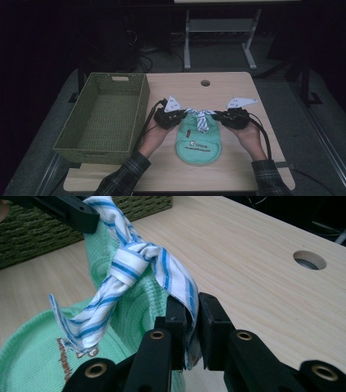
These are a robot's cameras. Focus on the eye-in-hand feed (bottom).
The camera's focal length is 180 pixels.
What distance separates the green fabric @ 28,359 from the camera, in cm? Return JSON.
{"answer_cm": 18.0}
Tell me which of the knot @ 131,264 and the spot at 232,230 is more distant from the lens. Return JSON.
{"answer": "spot at 232,230"}
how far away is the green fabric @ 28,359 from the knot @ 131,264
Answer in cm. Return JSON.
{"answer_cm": 17.8}
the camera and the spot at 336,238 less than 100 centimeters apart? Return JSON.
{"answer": false}
